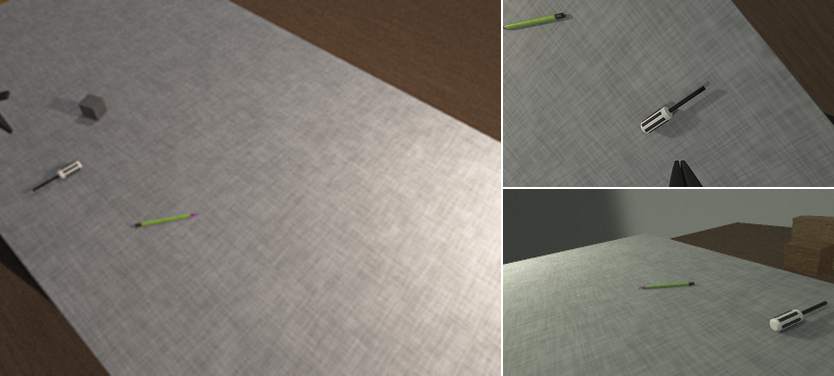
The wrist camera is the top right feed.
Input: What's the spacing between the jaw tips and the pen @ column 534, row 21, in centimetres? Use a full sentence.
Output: The distance separating the pen @ column 534, row 21 from the fingertips is 32.4 cm.
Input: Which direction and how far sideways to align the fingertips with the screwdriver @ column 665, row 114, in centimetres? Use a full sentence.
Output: Lining my fingers up with the screwdriver @ column 665, row 114 takes a sideways move of 0.8 cm to the left.
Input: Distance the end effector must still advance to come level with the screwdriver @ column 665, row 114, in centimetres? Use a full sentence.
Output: The along-axis distance from the fingertips to the screwdriver @ column 665, row 114 works out to 13.6 cm.
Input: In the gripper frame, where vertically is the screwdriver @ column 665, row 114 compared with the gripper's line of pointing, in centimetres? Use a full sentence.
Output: In the gripper frame, the vertical correction needed to align with the screwdriver @ column 665, row 114 is 0.4 cm up.
